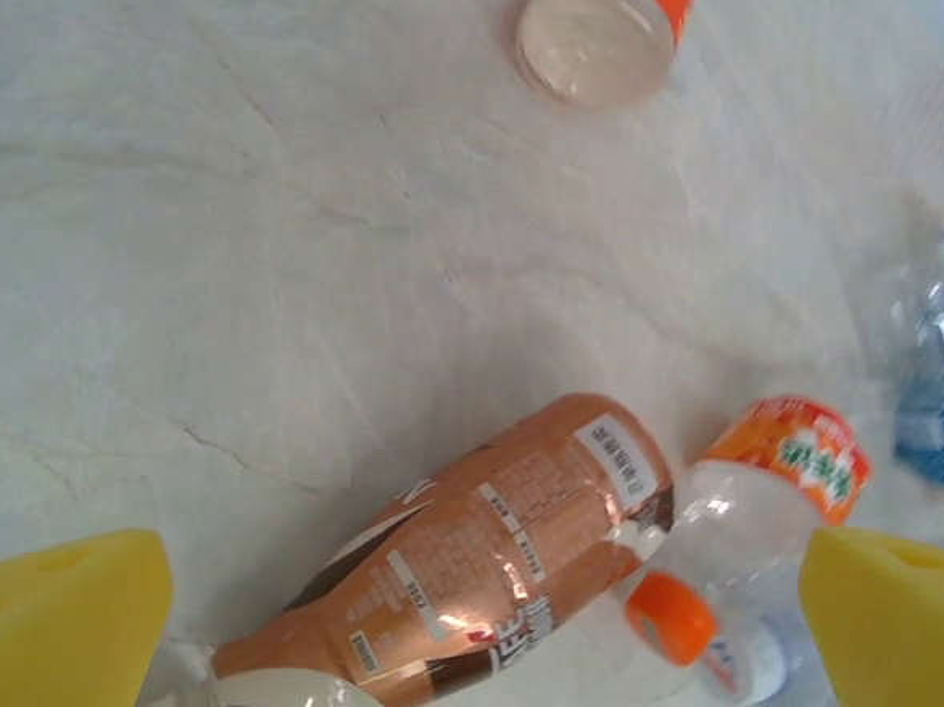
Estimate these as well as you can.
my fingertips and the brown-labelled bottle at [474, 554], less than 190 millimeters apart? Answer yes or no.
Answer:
yes
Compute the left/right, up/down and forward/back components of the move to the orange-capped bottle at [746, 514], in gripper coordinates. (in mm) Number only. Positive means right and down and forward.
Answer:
[+99, +94, +110]
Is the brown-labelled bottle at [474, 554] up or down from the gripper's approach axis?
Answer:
down
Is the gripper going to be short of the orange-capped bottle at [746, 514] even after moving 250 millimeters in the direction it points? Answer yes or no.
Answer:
no
